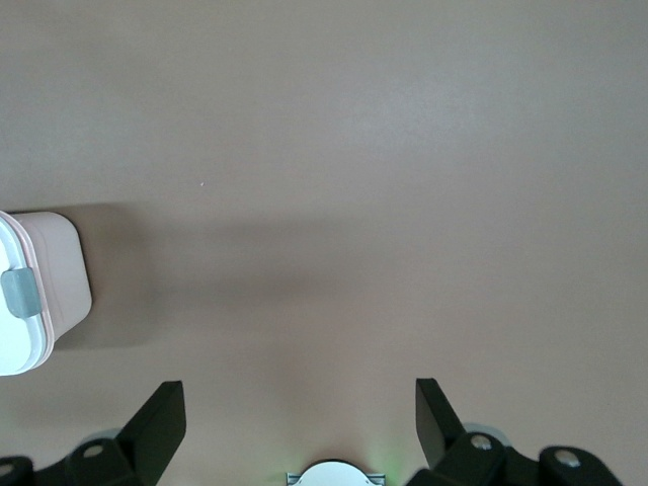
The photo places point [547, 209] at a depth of 60.5 cm.
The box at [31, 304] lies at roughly 51.1 cm from the camera.
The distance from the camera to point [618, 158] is 58.2 cm.
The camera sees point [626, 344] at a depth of 64.3 cm.
